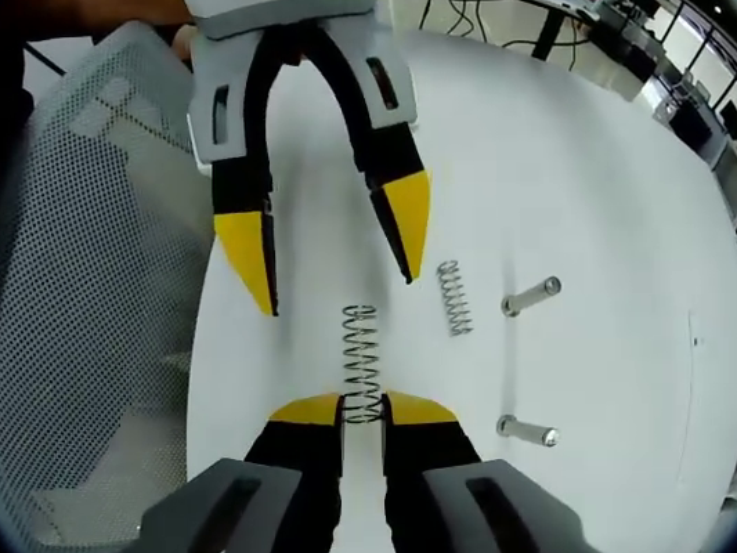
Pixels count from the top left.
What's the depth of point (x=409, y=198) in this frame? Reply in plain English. The image puts point (x=409, y=198) at a depth of 11.8 centimetres.
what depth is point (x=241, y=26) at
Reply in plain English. The scene depth at point (x=241, y=26) is 7.9 centimetres.
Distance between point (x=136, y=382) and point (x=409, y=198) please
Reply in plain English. The direct distance between point (x=136, y=382) and point (x=409, y=198) works out to 25.5 centimetres.
